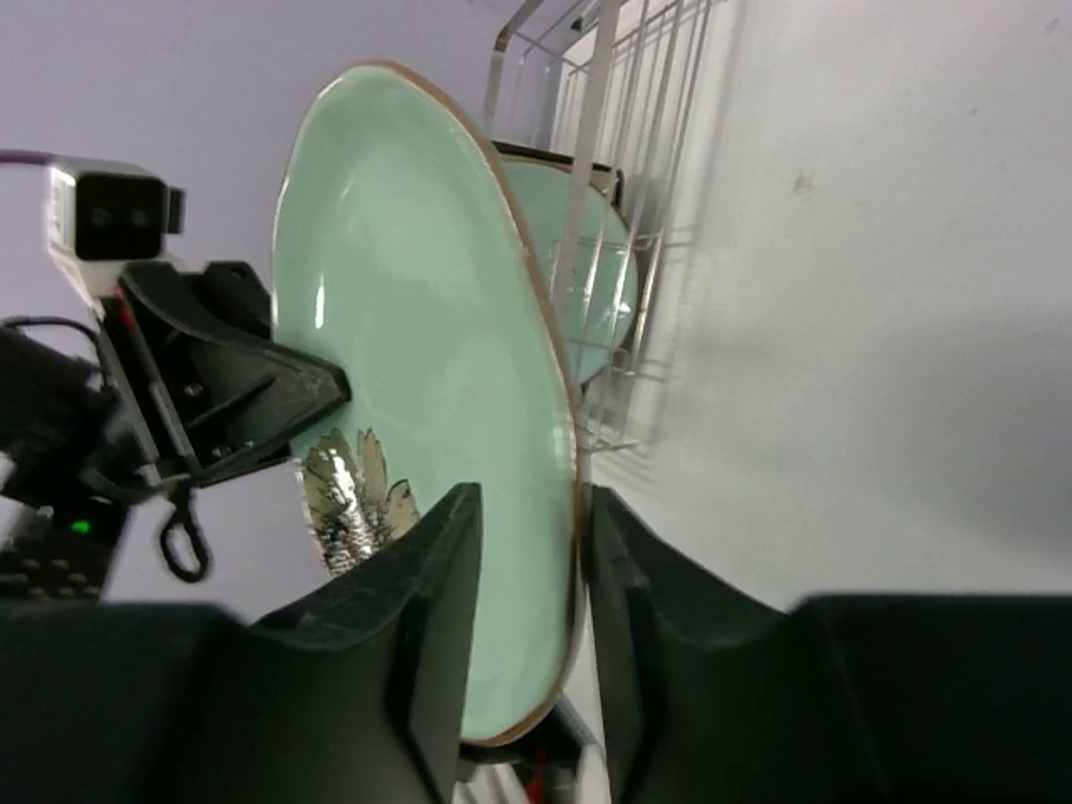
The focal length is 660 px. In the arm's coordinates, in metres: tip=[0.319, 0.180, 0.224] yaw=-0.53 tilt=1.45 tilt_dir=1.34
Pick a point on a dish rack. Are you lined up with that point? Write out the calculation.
Dish rack: pixel (590, 82)
Spot straight below the gripper: (530, 492)
Error right in the picture ≈ -0.156 m, ignoring height (the point only appears right of the landing spot because of the viewpoint)
Error up in the picture ≈ 0.332 m
Picture right, in the arm's axes = (cos(yaw), sin(yaw)) = (cos(-0.53), sin(-0.53)) = (0.863, -0.506)
Picture up, in the arm's axes = (-sin(yaw), cos(yaw)) = (0.506, 0.863)
Move = error right × picture right + error up × picture up = -0.156 × (0.863, -0.506) + 0.332 × (0.506, 0.863) = (0.033, 0.365) m
Target = tip + move = (0.319, 0.180) + (0.033, 0.365) = (0.352, 0.545) m
Length of the move = √(0.033² + 0.365²) = 0.366 m
Lined up (within 0.02 m)? 0.366 ≥ 0.02, so no
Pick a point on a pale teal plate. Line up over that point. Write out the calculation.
Pale teal plate: pixel (407, 277)
Spot straight below the gripper: (530, 492)
Error right in the picture ≈ -0.031 m
Error up in the picture ≈ 0.069 m
Picture right, in the arm's axes = (cos(yaw), sin(yaw)) = (cos(-0.53), sin(-0.53)) = (0.863, -0.506)
Picture up, in the arm's axes = (-sin(yaw), cos(yaw)) = (0.506, 0.863)
Move = error right × picture right + error up × picture up = -0.031 × (0.863, -0.506) + 0.069 × (0.506, 0.863) = (0.008, 0.075) m
Target = tip + move = (0.319, 0.180) + (0.008, 0.075) = (0.327, 0.255) m
Length of the move = √(0.008² + 0.075²) = 0.075 m
Lined up before moving (within 0.02 m)? 0.075 ≥ 0.02, so no
